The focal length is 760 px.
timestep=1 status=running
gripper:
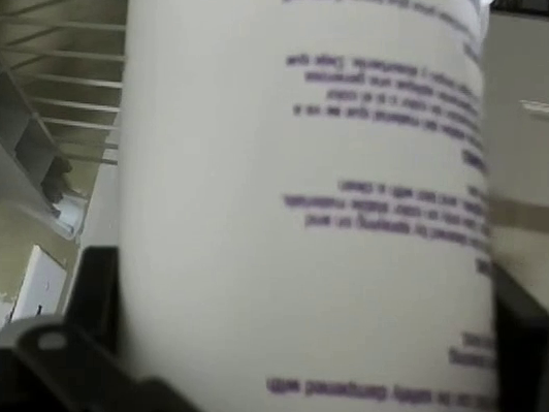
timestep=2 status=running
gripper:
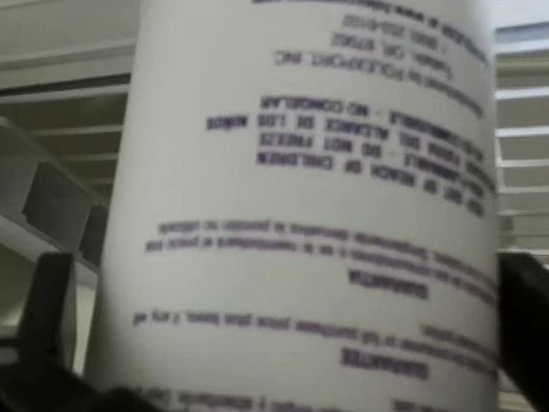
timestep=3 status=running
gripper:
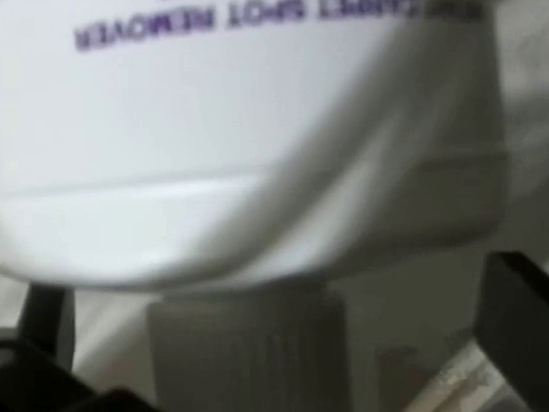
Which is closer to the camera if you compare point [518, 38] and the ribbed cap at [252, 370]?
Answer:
The ribbed cap at [252, 370], by the look of it.
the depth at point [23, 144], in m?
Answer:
Around 0.092 m.
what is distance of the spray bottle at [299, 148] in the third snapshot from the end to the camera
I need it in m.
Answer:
It's about 0.126 m away.
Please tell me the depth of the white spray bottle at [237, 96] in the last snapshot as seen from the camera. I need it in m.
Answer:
I'd say 0.085 m.
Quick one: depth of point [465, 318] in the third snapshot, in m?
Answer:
Its depth is about 0.390 m.
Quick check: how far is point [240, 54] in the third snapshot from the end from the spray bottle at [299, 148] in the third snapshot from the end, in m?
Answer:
Close to 0.020 m.
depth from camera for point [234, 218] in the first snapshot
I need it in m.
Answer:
Approximately 0.124 m.
